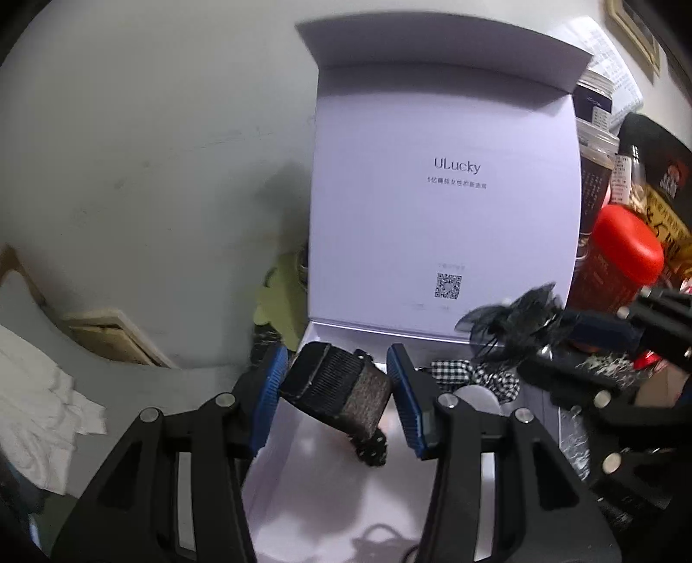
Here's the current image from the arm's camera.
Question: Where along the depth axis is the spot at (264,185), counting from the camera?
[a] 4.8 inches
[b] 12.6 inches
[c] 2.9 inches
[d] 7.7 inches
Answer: b

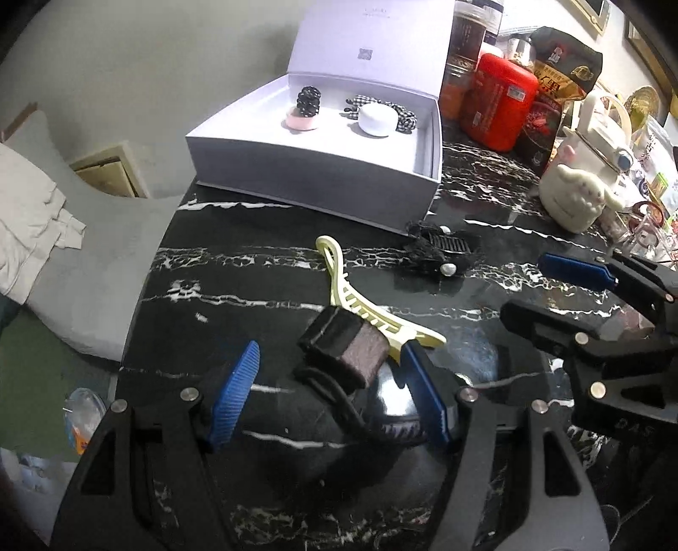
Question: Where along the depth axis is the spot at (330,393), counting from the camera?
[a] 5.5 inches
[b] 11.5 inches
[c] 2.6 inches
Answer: a

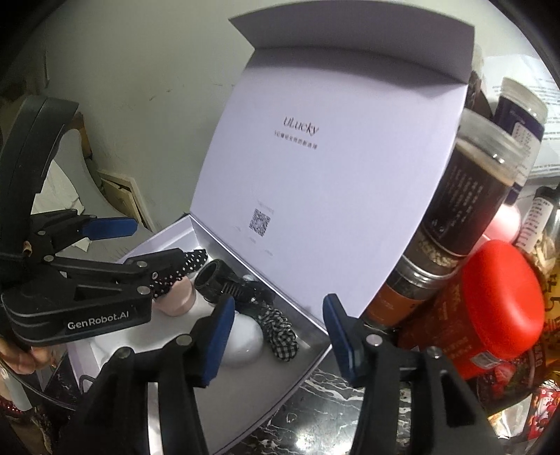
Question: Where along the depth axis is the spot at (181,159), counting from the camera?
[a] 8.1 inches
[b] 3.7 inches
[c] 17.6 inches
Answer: c

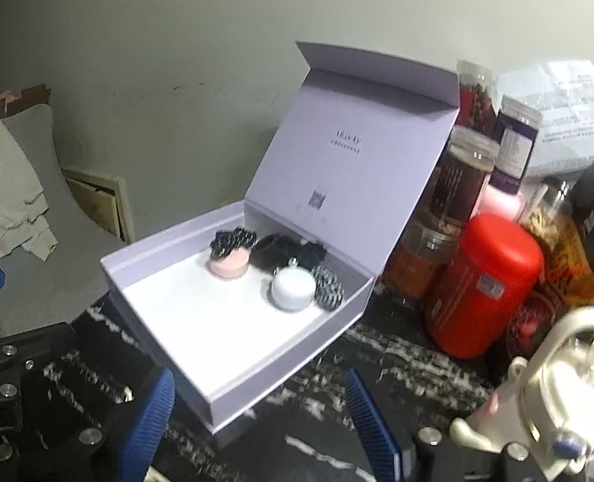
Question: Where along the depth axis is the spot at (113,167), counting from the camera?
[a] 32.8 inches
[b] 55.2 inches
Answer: a

